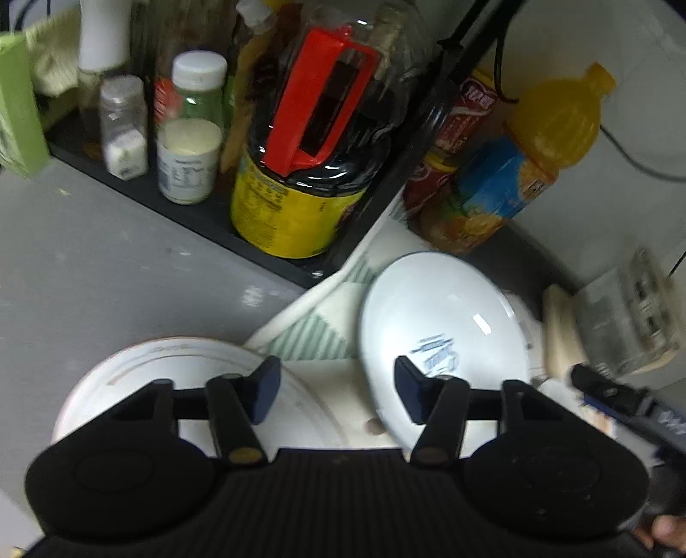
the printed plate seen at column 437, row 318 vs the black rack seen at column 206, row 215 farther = printed plate
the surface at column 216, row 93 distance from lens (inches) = 7.3
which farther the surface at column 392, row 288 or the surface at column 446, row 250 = surface at column 446, row 250
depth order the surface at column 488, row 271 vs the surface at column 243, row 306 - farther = surface at column 488, row 271
